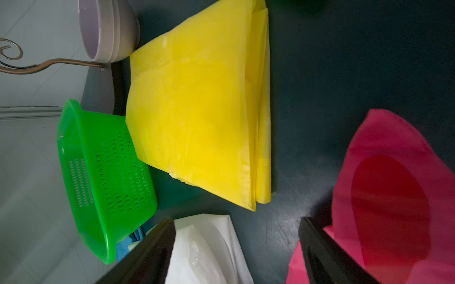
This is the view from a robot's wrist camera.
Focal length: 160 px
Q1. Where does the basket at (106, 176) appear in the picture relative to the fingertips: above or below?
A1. above

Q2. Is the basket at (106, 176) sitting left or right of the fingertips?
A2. left

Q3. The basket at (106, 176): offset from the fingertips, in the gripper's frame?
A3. left by 0.204 m, down by 0.080 m, forward by 0.143 m

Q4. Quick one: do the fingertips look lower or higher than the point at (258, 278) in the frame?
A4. higher

